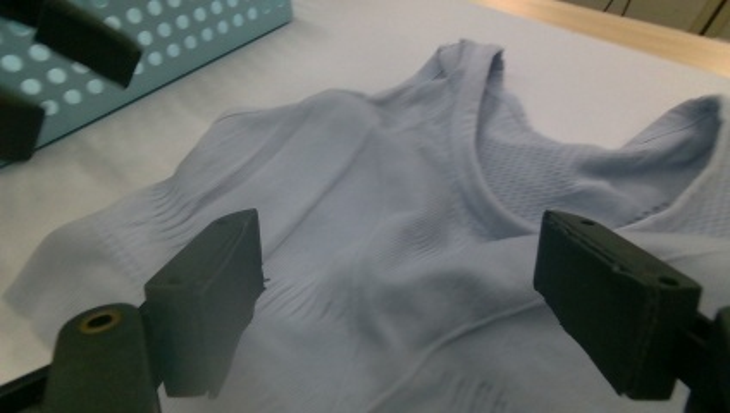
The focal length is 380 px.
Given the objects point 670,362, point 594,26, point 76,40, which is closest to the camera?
point 670,362

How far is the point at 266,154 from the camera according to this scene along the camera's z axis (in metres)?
0.188

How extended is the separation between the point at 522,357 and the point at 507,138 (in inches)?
5.17

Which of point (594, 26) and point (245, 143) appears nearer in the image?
point (245, 143)

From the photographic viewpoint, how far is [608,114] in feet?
0.801

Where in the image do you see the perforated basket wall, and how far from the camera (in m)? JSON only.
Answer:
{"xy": [171, 33], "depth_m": 0.270}

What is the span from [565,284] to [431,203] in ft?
0.229

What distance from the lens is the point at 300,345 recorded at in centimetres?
12.9

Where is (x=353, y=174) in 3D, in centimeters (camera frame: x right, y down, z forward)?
(-0.5, -1.4, 17.0)

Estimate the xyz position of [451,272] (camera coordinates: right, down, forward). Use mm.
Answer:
(29, 22, 124)

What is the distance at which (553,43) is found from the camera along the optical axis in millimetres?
301

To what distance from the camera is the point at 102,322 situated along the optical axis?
6.2 centimetres

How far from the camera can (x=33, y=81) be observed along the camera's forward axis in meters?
0.225

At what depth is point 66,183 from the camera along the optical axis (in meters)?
0.228

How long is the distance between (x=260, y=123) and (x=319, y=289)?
101 mm

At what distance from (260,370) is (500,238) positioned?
11.6 centimetres

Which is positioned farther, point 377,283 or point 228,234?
point 377,283

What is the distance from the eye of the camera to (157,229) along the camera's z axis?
160 millimetres
